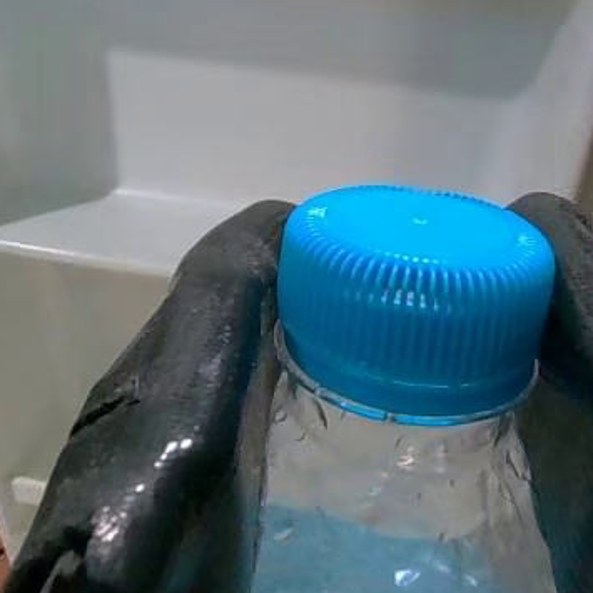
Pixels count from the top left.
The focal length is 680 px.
Measured across, the blue cap at <416, 291> comes to 0.028 meters.
